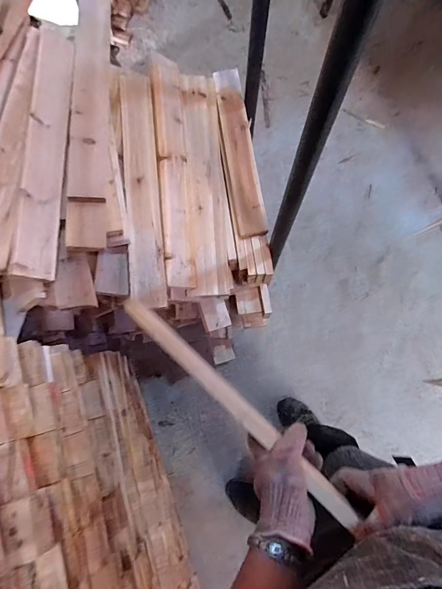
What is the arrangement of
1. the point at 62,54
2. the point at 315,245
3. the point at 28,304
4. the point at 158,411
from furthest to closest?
the point at 315,245
the point at 158,411
the point at 62,54
the point at 28,304

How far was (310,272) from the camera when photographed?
4.488 ft

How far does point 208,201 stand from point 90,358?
1.329ft

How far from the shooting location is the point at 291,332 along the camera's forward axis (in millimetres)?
1328

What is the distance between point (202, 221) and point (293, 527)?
0.549 metres

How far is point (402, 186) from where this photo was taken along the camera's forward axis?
5.052 feet

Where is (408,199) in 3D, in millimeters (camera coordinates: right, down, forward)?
(806, -408, 1530)

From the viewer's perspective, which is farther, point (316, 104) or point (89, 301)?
point (89, 301)

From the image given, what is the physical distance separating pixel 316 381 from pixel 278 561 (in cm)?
96.6

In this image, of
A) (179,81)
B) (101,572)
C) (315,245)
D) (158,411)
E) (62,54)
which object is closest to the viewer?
(101,572)

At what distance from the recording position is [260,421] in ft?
1.561

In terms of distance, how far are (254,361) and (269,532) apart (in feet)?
3.031

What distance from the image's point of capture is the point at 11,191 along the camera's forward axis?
573 millimetres

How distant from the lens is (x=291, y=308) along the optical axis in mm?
1340

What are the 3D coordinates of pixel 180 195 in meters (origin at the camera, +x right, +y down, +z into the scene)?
(-0.082, -0.199, 0.723)

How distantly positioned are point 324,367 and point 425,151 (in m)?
1.058

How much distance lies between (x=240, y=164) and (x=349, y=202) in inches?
33.32

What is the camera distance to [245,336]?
1.315 metres

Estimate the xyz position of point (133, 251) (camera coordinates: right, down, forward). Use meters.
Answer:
(-0.160, -0.079, 0.657)

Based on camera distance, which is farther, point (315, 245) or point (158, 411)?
point (315, 245)

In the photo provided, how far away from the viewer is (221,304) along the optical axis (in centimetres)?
82.7

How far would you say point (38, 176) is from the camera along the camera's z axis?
1.936ft

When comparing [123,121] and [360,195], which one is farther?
[360,195]
